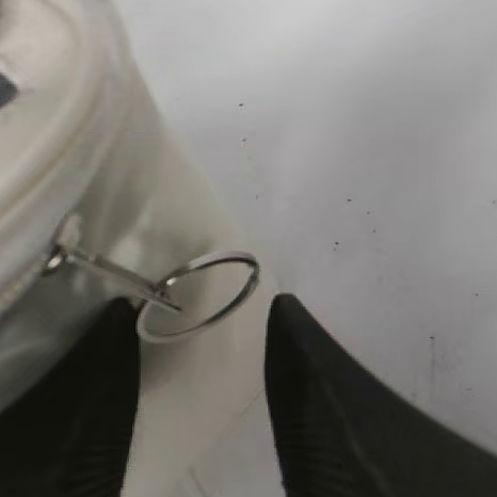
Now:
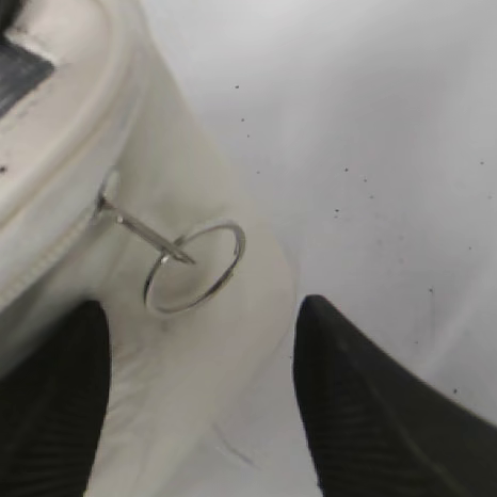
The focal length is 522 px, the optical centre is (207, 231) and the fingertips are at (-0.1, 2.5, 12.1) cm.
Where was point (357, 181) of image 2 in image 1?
[360, 212]
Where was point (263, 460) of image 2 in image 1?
out of view
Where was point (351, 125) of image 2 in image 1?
[357, 150]
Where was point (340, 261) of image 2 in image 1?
[336, 299]
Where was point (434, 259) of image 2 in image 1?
[438, 303]
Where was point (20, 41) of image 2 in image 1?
out of view
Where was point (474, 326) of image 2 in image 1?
[478, 382]
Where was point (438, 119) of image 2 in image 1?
[451, 148]
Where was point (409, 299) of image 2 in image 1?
[408, 345]
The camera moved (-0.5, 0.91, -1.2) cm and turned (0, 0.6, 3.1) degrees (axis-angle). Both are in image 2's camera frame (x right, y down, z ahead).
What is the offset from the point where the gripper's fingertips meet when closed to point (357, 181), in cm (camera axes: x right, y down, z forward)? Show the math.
In image 1: (360, 212)
Lens distortion: small
Corrected for the turn = (360, 212) rotated by (0, -0.6, -3.1) degrees = (353, 204)
Disparity in y = 204 - 181 = 23 px
Pixels from centre = 204 - 231 = -27 px
Depth = (focal length × move down - pixels from centre × move ahead) / disparity = (522 × 0.91 - (-27) × (-1.2)) / 23 = (475.02 - 32.4) / 23 = 442.62 / 23 = 19.2 cm
Right of the camera = (x - centre x) × depth / focal length = (357 - 207) × 19.2 / 522 = 5.5 cm
Down from the camera = (y - centre y) × depth / focal length = (181 - 231) × 19.2 / 522 = -1.8 cm
From the fingertips = (right, down, depth) - fingertips = (5.5, -1.8, 19.2) - (-0.1, 2.5, 12.1) = (5.6, -4.3, 7.1) cm
Between the fingers? no
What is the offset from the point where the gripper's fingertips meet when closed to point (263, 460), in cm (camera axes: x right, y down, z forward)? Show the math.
In image 1: out of view, so can't triangulate
Estimated depth ≈ 16.9 cm
Right of the camera = (x - centre x) × depth / focal length = (263 - 207) × 16.9 / 522 = 1.8 cm
Down from the camera = (y - centre y) × depth / focal length = (460 - 231) × 16.9 / 522 = 7.4 cm
From the fingertips = (right, down, depth) - fingertips = (1.8, 7.4, 16.9) - (-0.1, 2.5, 12.1) = (1.9, 4.9, 4.8) cm
Between the fingers? no
